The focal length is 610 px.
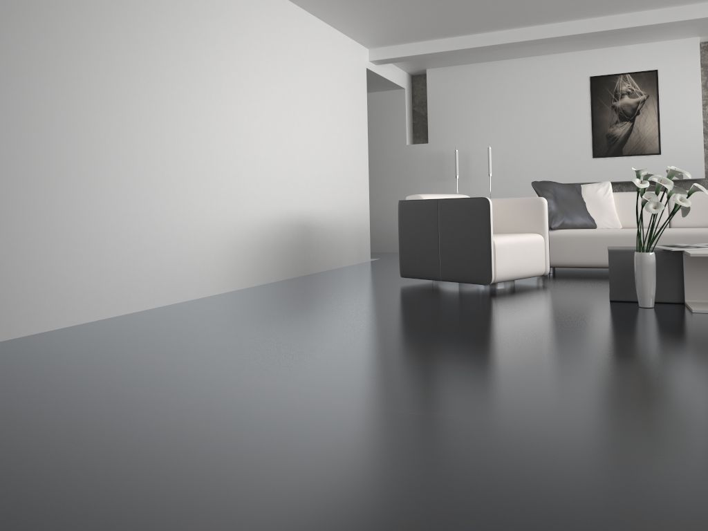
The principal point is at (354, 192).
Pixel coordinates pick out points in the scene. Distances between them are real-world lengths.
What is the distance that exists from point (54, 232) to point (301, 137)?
2797 mm

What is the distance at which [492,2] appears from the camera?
18.6 feet

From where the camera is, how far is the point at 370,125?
863 cm

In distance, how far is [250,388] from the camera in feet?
6.59

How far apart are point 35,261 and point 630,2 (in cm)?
545

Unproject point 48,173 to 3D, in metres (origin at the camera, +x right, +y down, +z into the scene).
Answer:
(-1.58, -0.10, 3.14)

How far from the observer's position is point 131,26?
371 centimetres

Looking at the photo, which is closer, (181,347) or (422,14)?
(181,347)

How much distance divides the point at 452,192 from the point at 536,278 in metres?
3.27

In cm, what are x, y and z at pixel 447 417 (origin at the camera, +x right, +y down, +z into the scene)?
(26, 62, 169)

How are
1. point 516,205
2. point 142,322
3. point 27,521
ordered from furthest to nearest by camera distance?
point 516,205, point 142,322, point 27,521

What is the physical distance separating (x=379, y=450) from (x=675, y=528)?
64 centimetres

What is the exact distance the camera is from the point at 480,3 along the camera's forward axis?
569 centimetres

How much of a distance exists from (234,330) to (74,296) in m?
0.95

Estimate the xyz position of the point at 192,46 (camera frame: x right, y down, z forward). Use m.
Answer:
(-1.12, -1.01, 4.24)

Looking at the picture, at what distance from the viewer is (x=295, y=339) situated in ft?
9.14

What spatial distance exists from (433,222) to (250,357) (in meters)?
2.39

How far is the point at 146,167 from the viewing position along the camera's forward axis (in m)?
3.80

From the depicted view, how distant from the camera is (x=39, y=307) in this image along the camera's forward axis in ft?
10.1

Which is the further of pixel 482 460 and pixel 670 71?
pixel 670 71

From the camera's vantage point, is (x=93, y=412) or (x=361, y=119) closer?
(x=93, y=412)

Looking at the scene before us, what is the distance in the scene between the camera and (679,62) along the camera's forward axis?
7076mm

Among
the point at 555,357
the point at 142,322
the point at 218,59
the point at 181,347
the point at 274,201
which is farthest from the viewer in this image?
the point at 274,201
